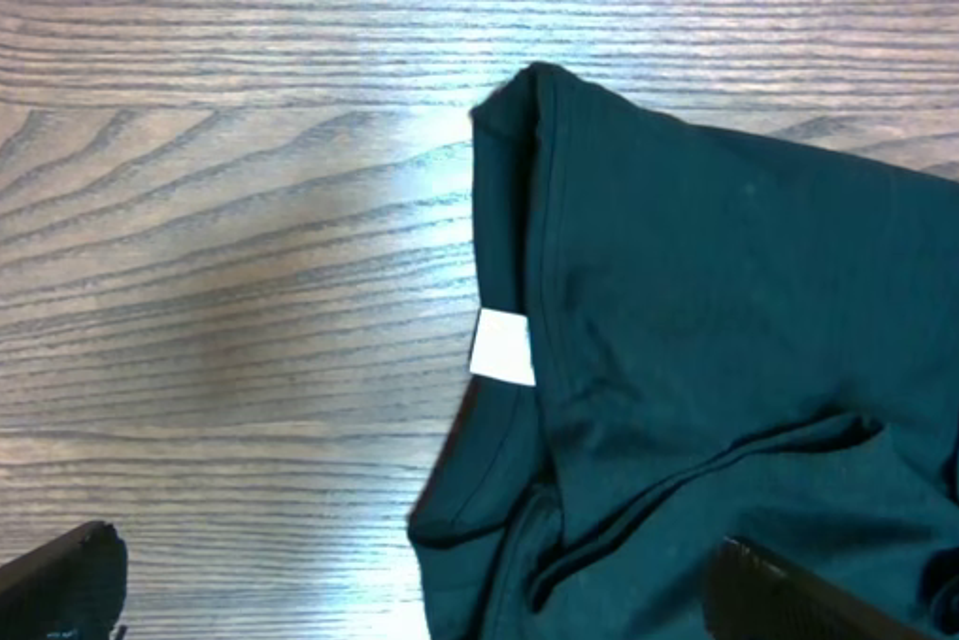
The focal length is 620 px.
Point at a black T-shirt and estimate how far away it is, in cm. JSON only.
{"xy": [759, 282], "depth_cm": 23.5}
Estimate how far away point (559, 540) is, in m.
0.251
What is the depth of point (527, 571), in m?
0.249
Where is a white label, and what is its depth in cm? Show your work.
Position in the image: (503, 331)
Opposite edges: (500, 378), (512, 314)
Apparent span = sqrt((512 - 500)^2 + (378 - 314)^2) = 65 px
Physical span: about 2.6 cm
Depth = focal length * physical span / apparent span = 620 * 2.6 / 65 = 24.8 cm
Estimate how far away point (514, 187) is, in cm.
23.2
